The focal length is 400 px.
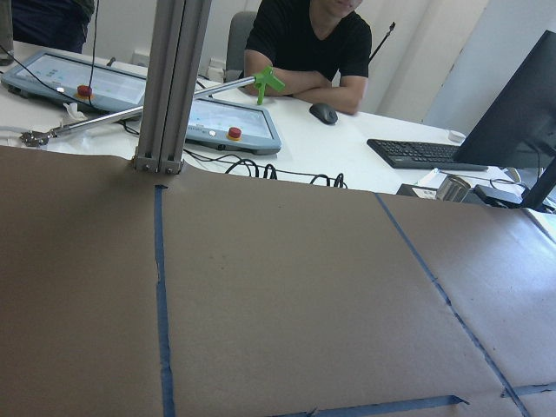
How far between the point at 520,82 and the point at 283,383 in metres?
0.80

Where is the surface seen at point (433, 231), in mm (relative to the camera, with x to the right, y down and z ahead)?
(280, 37, 729)

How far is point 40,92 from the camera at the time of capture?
2.763 feet

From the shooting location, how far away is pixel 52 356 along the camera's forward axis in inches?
13.76

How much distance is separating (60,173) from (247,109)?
2.092 feet

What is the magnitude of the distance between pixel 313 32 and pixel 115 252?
1138mm

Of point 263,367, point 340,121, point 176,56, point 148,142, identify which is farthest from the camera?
point 340,121

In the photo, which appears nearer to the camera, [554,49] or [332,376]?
[332,376]

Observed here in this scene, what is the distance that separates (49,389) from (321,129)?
40.91 inches

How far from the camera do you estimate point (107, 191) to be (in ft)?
1.78

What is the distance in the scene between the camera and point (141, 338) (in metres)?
0.39

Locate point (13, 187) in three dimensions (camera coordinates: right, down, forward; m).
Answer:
(-0.325, -0.029, 0.495)

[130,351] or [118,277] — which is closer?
[130,351]

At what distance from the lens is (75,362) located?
35.1cm

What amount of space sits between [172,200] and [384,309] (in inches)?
12.74

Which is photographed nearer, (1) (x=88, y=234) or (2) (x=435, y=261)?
(1) (x=88, y=234)

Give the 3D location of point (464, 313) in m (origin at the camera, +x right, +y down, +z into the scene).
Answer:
(0.263, 0.145, 0.571)

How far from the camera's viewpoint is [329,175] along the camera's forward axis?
3.292 ft

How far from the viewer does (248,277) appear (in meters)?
0.49

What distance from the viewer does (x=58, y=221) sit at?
0.47 meters

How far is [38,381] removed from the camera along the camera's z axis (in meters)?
0.33

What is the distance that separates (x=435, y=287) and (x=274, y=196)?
11.10 inches

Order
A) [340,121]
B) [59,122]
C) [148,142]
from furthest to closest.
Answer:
[340,121] > [59,122] > [148,142]
